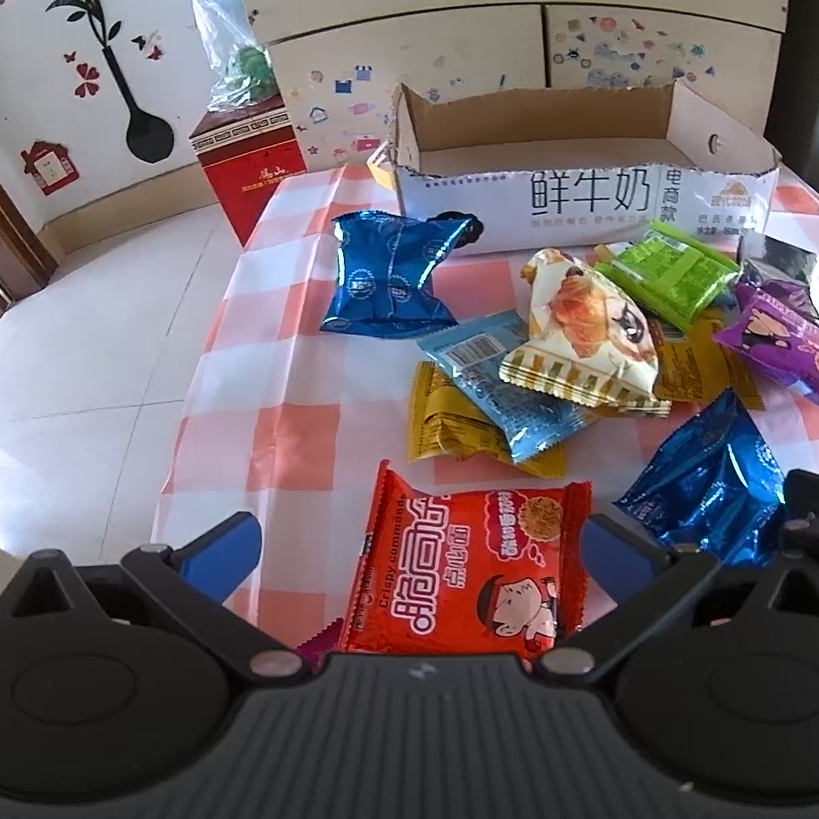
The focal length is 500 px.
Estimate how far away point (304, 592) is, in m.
0.230
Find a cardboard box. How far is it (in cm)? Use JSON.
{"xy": [585, 146], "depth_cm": 42.3}
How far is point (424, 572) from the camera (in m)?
0.204
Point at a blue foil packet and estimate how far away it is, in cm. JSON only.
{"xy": [388, 254], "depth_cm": 28.2}
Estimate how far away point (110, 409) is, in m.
0.716
